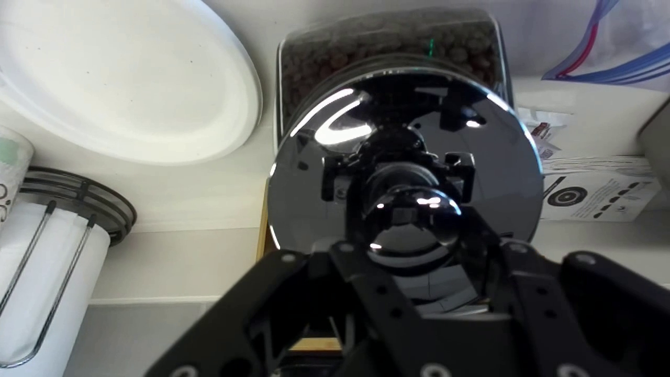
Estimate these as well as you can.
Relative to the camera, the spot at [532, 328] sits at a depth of 81 mm.
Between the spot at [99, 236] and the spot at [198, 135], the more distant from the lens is the spot at [99, 236].
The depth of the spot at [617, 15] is 275 mm.
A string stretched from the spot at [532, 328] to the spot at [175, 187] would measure 468 mm.
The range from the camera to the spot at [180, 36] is 296 mm.
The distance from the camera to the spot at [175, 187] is 479 mm.
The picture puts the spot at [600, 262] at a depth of 115 mm.
